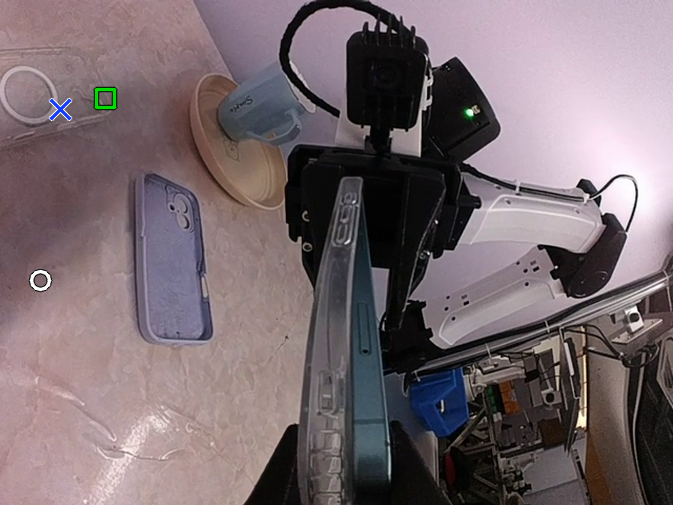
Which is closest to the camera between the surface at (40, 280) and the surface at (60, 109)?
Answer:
surface at (40, 280)
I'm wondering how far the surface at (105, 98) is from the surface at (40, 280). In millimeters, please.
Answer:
184
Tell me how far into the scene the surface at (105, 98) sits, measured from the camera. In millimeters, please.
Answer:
271
